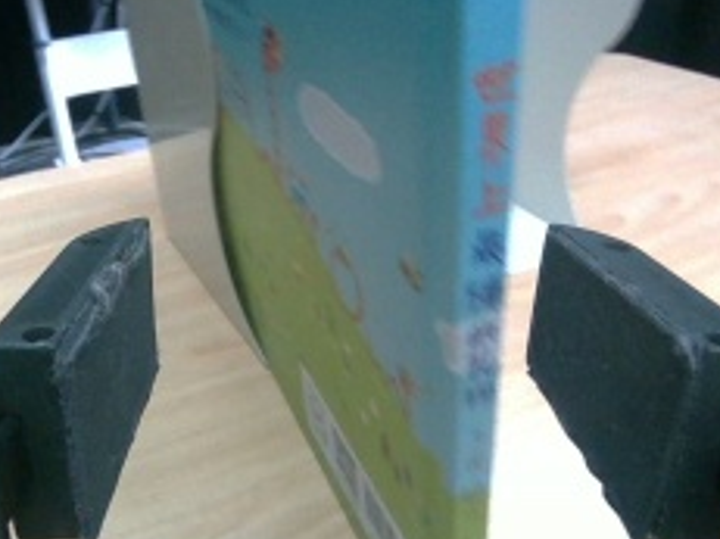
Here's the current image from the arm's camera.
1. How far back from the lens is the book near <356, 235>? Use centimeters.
About 13.9 cm.
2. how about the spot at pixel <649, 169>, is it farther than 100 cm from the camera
No
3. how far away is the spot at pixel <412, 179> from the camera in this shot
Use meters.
Close to 0.108 m.
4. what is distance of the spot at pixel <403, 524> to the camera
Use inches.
6.5 in from the camera.
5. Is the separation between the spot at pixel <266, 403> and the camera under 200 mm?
No
